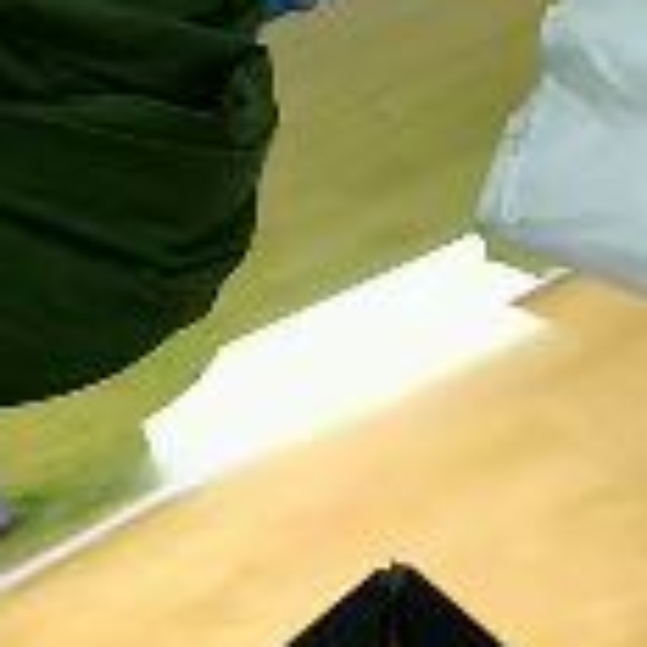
> Quick sanity check: the surface at (2, 521) more than 1 meter out from the camera? (Y/N)
N
> What's the spatial distance between the surface at (41, 164) and the surface at (538, 610)? No need to be exact.
Roughly 0.29 meters in a straight line.
> Give me the direct distance from the surface at (13, 309) to the surface at (2, 521). No need to be exact.
It's about 0.10 meters.
> Looking at this photo, what's the depth of the surface at (287, 41)? No need to be exact.
0.71 meters from the camera.
> Depth to the surface at (460, 214), please. No need to be exact.
About 0.67 meters from the camera.
